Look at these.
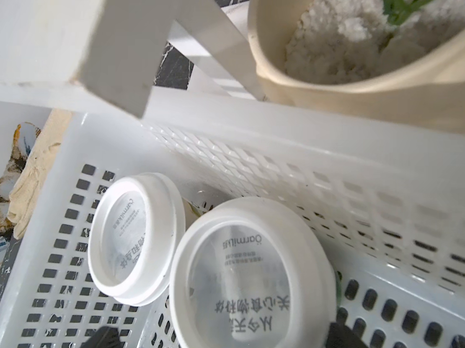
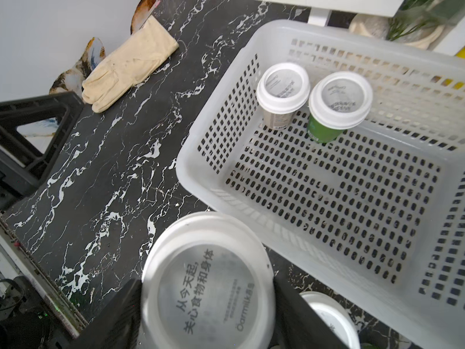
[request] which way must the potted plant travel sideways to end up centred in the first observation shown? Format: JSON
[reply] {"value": "left"}
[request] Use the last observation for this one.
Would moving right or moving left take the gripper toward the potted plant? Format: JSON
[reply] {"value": "right"}
